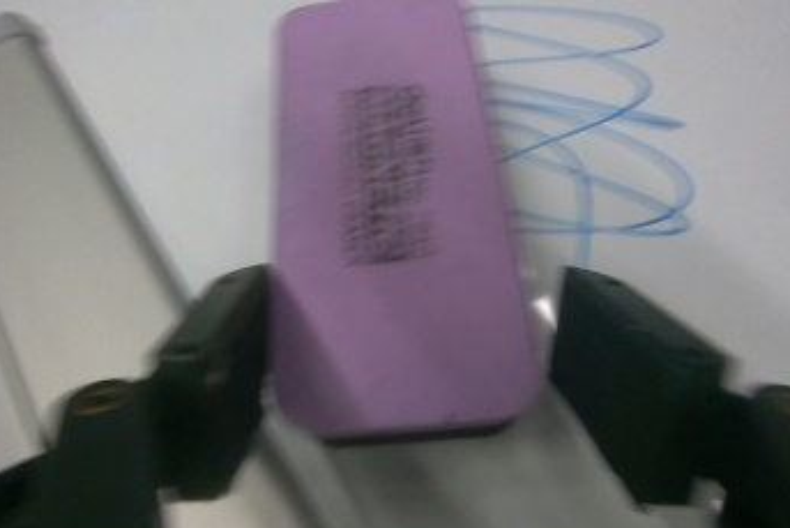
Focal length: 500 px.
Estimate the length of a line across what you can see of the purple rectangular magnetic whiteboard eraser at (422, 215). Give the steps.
Actual size ≈ 4.5 cm
Edge pixels: (277, 225), (504, 210)
Size in pixels = √((504 − 277)² + (225 − 210)²) = 227 px
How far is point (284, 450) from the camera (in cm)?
11.9
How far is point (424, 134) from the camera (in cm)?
10.7
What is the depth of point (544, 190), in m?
0.139
